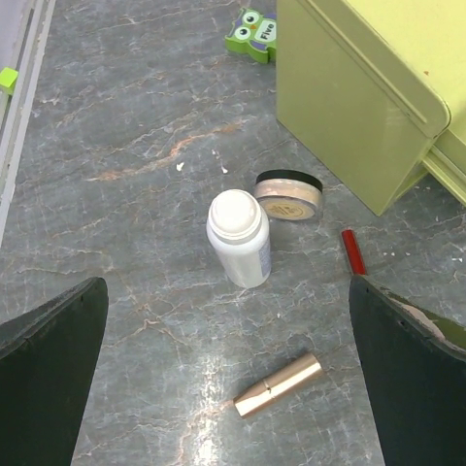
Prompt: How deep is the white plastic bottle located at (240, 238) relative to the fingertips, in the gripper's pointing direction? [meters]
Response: 0.087

